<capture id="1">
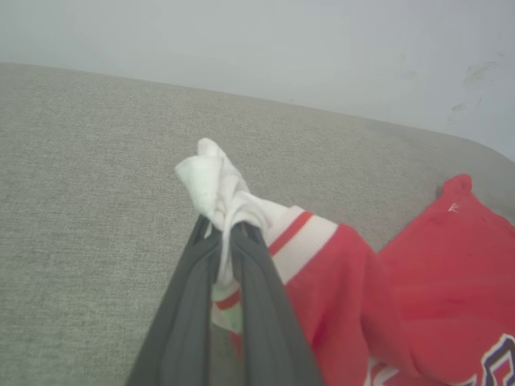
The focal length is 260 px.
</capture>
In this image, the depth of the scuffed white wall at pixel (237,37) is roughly 20 inches.
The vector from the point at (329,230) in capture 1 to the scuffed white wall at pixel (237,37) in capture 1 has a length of 21 inches.
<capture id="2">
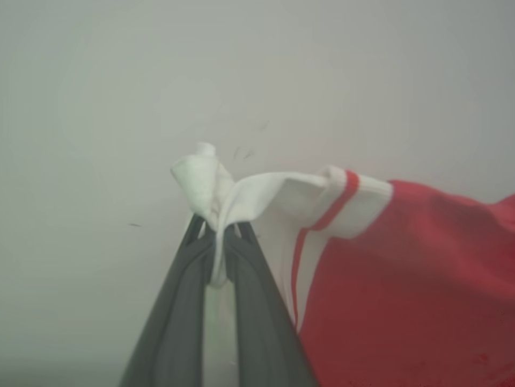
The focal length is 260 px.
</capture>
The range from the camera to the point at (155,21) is 9 inches.
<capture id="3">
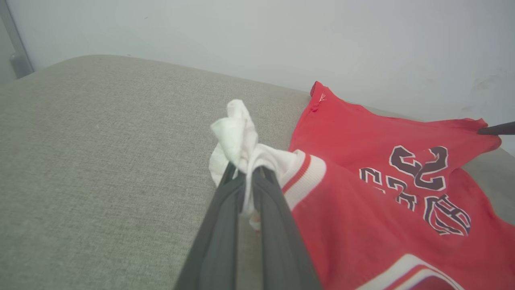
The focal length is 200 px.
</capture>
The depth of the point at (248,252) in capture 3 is 6 inches.
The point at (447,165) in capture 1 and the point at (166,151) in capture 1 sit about 16 inches from each other.
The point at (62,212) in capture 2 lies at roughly 10 inches from the camera.
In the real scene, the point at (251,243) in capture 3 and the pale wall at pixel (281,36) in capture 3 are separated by 21 inches, point to point.
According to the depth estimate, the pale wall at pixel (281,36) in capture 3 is 21 inches from the camera.
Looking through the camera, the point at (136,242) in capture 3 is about 6 inches away.
